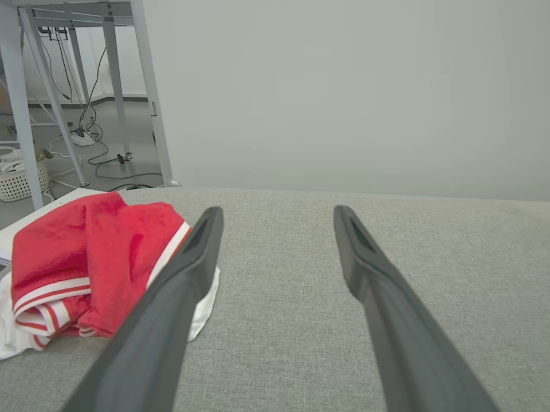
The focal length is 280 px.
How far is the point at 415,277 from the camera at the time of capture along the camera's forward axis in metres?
0.30

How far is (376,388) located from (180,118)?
0.66 m

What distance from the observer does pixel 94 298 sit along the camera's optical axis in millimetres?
196

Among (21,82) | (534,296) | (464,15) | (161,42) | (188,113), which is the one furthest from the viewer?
(21,82)

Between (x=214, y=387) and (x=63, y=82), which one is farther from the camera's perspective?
(x=63, y=82)

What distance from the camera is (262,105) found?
2.081ft

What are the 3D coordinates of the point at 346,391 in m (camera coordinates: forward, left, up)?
(0.208, -0.052, -0.137)

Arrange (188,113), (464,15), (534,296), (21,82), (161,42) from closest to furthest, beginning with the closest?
(534,296)
(464,15)
(161,42)
(188,113)
(21,82)

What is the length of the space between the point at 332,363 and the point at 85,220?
0.791 ft

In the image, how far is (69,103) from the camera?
2395 millimetres

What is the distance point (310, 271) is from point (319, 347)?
0.278ft

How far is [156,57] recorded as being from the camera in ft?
1.99

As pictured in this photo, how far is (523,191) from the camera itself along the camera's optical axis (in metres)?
0.67

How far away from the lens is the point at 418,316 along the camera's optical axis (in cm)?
6.4

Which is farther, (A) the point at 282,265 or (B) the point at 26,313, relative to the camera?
(A) the point at 282,265

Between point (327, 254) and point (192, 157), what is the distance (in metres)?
0.52

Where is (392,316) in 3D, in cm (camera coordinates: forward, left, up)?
(6.5, -2.7, -2.5)

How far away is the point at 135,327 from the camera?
61 mm

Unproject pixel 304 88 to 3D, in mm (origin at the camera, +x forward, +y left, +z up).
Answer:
(604, -64, 258)

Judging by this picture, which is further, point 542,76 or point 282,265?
point 542,76

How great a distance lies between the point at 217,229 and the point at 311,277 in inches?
8.74

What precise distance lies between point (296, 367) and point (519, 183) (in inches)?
28.74

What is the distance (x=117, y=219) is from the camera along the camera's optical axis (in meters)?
0.27
